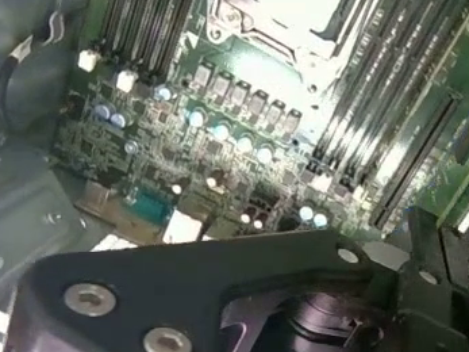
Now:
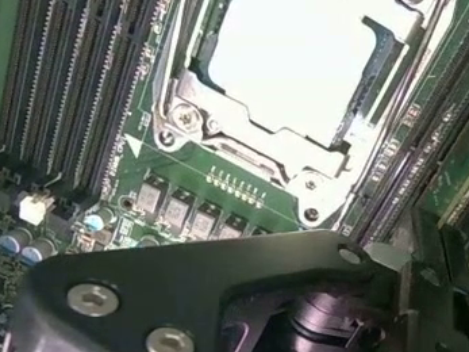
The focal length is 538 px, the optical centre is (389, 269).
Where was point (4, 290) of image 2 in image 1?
[91, 153]
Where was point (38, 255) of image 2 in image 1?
[122, 120]
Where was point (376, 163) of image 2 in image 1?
[355, 50]
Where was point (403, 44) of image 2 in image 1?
out of view
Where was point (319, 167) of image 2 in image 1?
[318, 52]
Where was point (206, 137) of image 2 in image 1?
[243, 31]
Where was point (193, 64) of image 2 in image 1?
out of view
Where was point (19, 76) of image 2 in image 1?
out of view
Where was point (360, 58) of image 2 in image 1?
out of view
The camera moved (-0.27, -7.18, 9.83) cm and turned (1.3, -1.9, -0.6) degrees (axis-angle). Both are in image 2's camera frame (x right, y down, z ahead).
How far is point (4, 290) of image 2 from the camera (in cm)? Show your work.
Same point in image 1: (91, 153)
Lens distortion: too large to triangulate
Depth ≈ 22.2 cm
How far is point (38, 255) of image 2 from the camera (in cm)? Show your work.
Same point in image 1: (122, 120)
Lens distortion: too large to triangulate
Depth ≈ 20.2 cm
